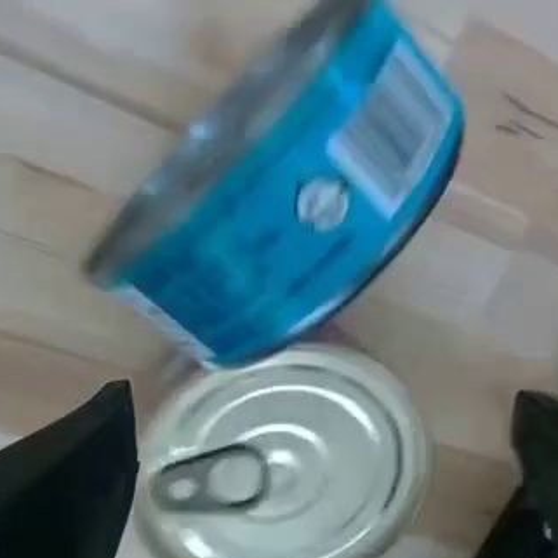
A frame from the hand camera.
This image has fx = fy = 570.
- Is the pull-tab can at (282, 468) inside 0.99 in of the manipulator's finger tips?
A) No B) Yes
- A) No
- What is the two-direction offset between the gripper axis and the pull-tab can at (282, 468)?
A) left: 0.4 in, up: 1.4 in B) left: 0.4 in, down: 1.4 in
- B) left: 0.4 in, down: 1.4 in
